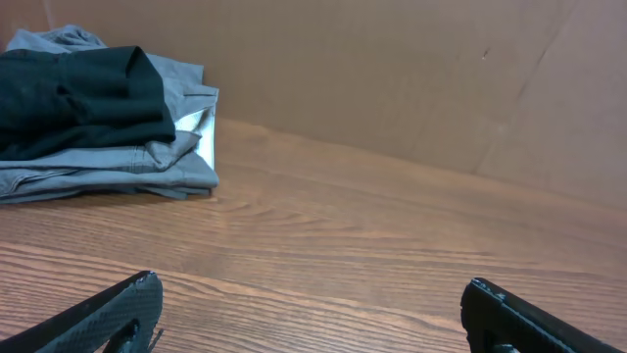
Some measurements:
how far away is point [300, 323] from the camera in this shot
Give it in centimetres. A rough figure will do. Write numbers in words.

twenty-seven centimetres

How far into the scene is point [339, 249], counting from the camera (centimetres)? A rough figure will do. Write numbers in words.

thirty-six centimetres

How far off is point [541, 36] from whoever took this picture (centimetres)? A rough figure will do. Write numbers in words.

fifty-two centimetres

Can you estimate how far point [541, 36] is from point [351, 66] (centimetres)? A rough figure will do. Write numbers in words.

thirty-one centimetres

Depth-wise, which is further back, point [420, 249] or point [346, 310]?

point [420, 249]

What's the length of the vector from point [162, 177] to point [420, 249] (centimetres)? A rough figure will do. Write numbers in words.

thirty-two centimetres

